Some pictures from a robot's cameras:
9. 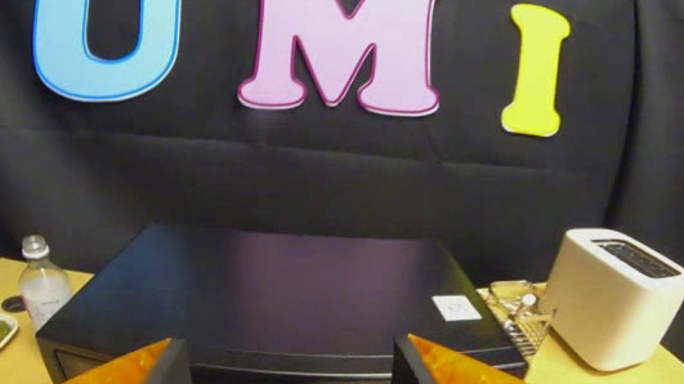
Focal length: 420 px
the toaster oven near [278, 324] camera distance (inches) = 10.6
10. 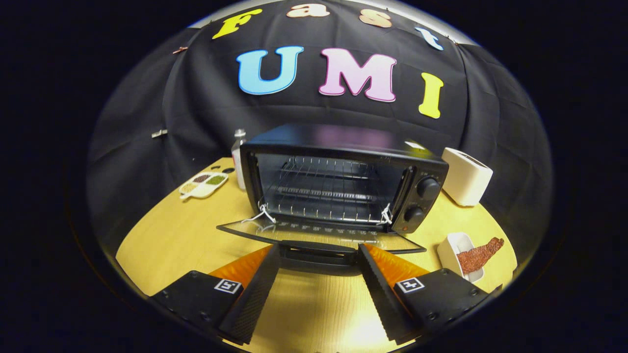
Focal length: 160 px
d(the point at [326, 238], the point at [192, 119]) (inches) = 33.7
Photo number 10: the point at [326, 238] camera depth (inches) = 11.4
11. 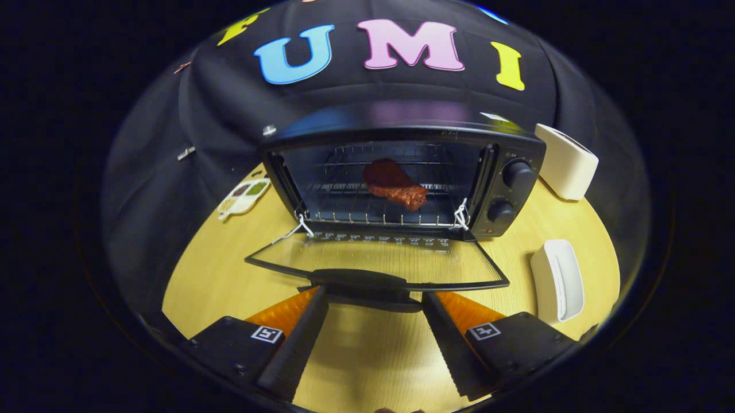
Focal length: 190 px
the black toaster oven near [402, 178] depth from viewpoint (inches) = 10.2
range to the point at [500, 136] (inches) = 5.6
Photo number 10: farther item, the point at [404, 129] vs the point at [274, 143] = point at [404, 129]
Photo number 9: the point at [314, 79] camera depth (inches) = 27.4
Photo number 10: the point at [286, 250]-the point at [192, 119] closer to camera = point at [286, 250]
